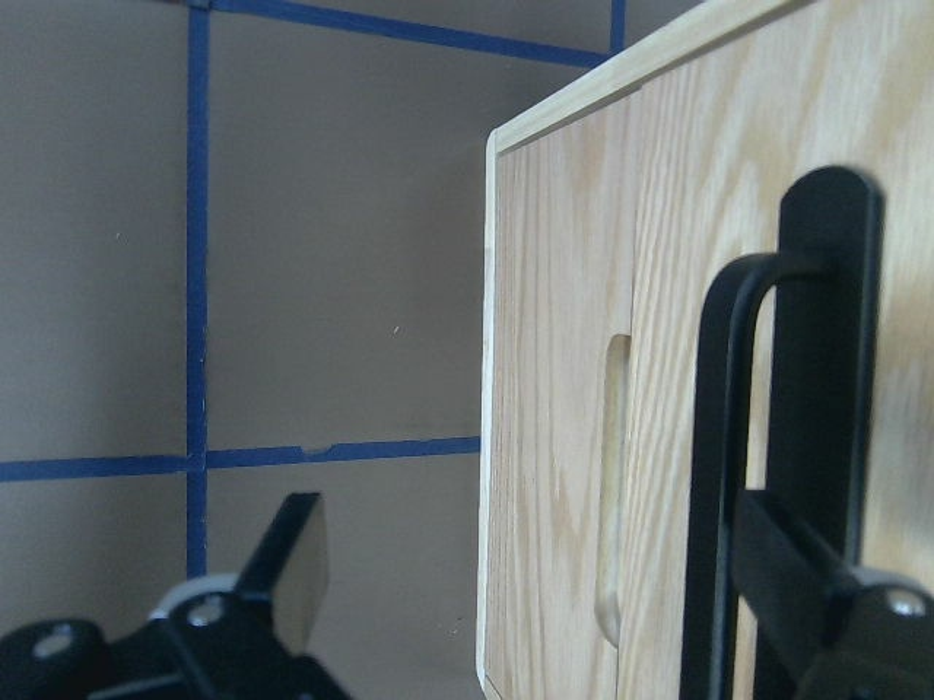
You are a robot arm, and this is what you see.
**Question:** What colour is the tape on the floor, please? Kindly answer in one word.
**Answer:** Blue

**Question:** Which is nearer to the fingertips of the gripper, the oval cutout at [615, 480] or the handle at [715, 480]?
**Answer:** handle

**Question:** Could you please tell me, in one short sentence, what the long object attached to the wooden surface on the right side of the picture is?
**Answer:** It is a pull handle mounted on a backplate.

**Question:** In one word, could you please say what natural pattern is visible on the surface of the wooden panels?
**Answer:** Woodgrain

